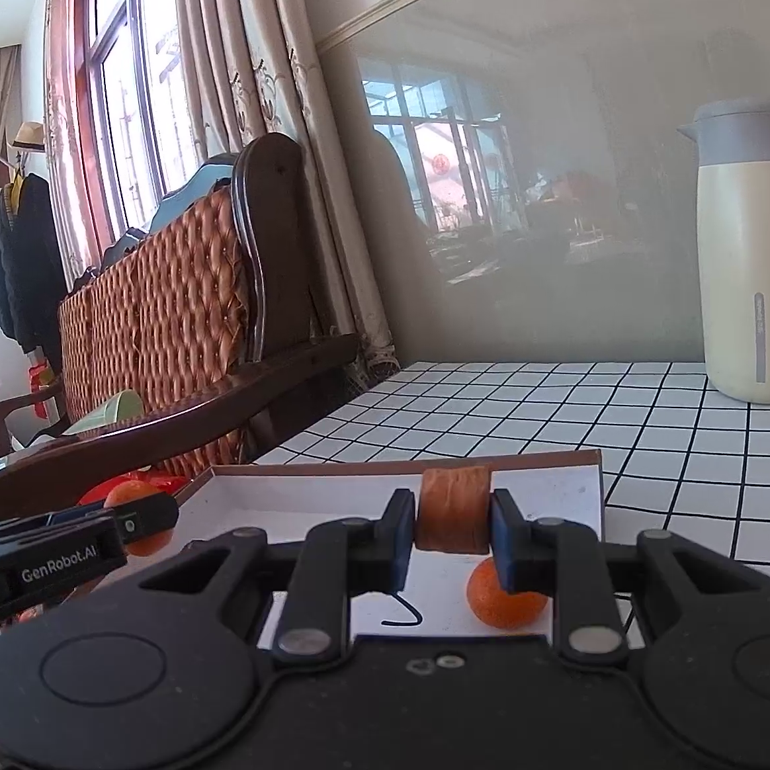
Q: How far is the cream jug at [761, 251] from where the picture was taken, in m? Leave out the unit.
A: 0.344
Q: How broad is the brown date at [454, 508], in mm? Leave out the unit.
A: 18
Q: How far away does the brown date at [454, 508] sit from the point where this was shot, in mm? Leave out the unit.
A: 124
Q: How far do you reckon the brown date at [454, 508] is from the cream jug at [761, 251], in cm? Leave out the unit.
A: 36.7
